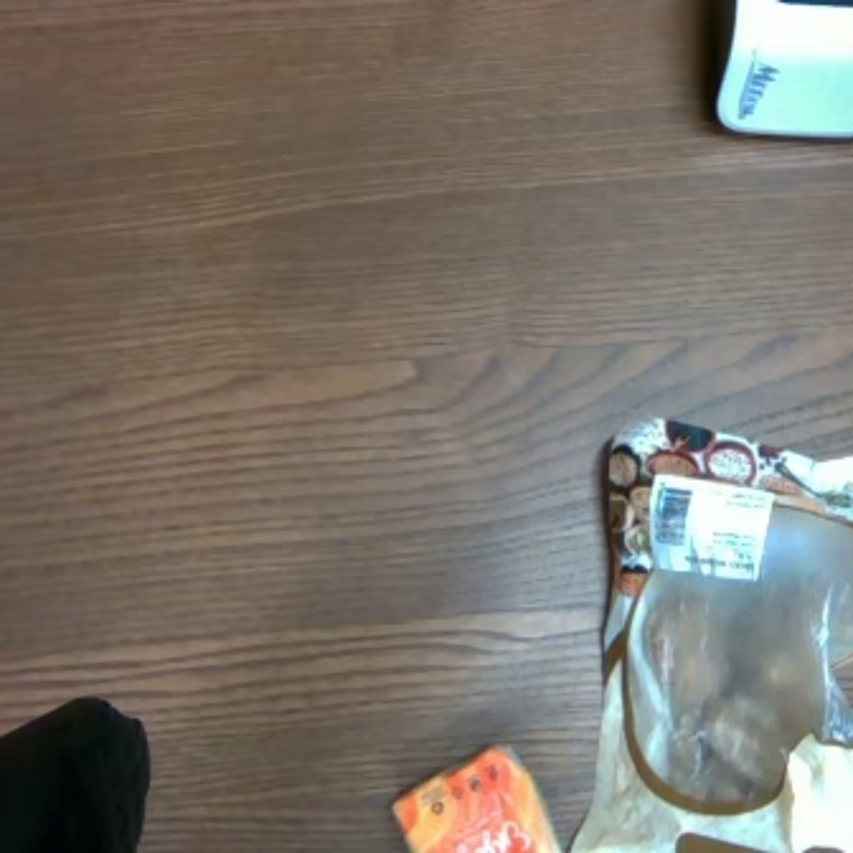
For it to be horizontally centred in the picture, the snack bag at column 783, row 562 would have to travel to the left.
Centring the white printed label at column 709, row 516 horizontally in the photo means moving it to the left.
